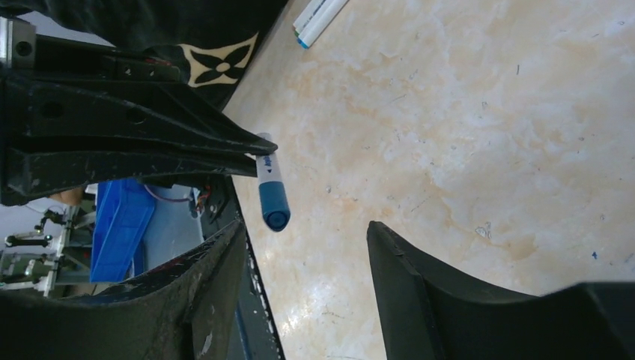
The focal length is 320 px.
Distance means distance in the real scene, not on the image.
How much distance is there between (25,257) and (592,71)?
12.540 ft

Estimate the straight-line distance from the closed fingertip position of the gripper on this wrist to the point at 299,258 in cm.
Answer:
24.0

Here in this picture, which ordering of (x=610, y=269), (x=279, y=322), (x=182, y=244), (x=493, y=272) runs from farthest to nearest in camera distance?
1. (x=182, y=244)
2. (x=279, y=322)
3. (x=493, y=272)
4. (x=610, y=269)

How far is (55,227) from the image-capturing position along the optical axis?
9.061ft

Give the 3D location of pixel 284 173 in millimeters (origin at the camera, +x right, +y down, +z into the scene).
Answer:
(-45, -12, 435)

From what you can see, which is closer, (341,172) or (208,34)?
(341,172)

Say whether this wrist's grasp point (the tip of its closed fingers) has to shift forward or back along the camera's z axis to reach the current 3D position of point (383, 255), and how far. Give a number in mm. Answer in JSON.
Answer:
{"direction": "back", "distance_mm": 36}

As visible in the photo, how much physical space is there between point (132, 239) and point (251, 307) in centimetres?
62.4

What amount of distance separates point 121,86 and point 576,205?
26.6cm

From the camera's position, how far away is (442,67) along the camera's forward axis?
278 millimetres

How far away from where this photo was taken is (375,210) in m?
0.307

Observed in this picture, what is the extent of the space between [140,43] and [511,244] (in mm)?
572

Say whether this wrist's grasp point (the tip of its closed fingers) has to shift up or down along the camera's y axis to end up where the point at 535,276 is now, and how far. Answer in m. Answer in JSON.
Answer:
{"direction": "down", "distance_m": 0.039}

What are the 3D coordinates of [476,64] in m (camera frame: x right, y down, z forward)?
(0.126, -0.094, 0.255)

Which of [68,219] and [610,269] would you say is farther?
[68,219]

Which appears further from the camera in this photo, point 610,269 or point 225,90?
point 225,90

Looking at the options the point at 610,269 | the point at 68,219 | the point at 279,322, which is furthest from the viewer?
the point at 68,219

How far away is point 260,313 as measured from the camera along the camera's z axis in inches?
16.44

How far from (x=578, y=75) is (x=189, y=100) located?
0.244 m

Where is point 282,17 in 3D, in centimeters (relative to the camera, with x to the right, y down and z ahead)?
(-5.6, -26.2, 51.3)

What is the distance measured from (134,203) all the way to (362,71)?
0.725 m

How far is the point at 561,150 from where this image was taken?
0.663ft

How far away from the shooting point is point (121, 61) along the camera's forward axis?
0.169m

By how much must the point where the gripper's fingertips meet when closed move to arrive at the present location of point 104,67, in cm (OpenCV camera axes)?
(-10.8, -8.1, 2.0)

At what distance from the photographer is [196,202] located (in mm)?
633

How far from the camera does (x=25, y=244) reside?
8.849 feet

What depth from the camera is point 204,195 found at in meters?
0.600
